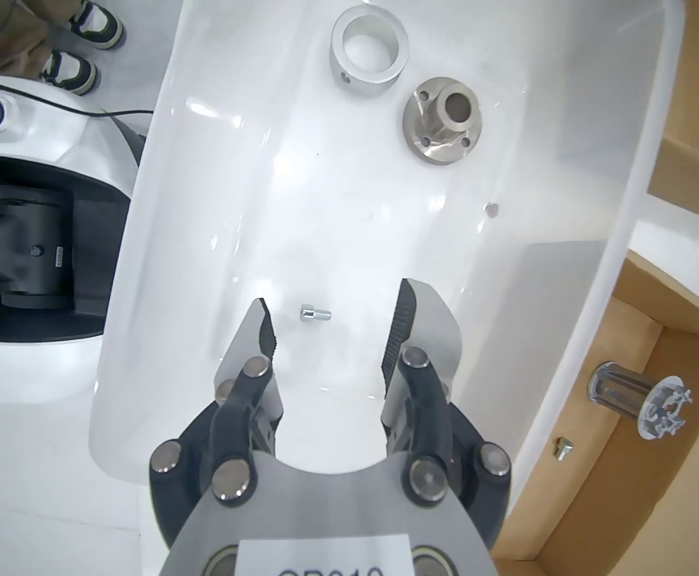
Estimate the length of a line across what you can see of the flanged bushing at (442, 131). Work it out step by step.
True span ≈ 6.0 cm
Opposite edges: (442, 77), (442, 165)
Span in pixels = 165 - 77 = 88 px
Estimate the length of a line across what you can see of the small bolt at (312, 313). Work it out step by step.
True span ≈ 2.3 cm
Opposite edges: (300, 313), (331, 313)
Span in pixels = 331 - 300 = 31 px
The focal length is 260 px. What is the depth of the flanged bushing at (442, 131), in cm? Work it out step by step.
Distance from the camera = focal length · true span / span in pixels = 260 · 6.0 / 88 = 17.7 cm
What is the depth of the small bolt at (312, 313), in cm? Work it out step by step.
Distance from the camera = focal length · true span / span in pixels = 260 · 2.3 / 31 = 19.3 cm
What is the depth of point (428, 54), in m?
0.18
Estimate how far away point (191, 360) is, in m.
0.19
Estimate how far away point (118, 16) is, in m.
0.69
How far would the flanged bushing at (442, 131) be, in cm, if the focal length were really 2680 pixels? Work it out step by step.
Distance from the camera = focal length · true span / span in pixels = 2680 · 6.0 / 88 = 182.7 cm
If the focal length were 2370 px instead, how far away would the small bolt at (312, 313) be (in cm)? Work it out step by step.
Distance from the camera = focal length · true span / span in pixels = 2370 · 2.3 / 31 = 175.8 cm
